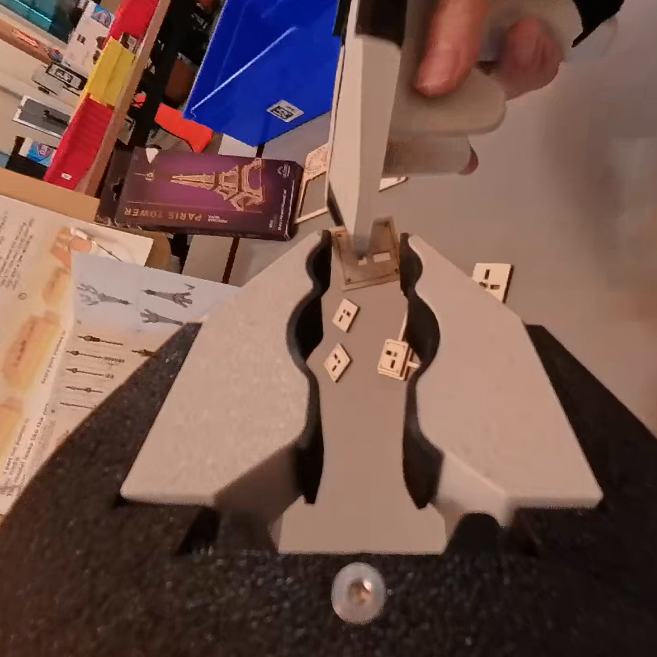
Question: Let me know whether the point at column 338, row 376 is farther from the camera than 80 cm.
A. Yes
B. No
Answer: B

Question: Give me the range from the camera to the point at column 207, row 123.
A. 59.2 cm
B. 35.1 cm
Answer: A

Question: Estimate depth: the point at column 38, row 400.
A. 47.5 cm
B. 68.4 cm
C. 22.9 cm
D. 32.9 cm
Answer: A

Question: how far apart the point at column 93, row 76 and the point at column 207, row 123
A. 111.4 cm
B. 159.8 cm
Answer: B

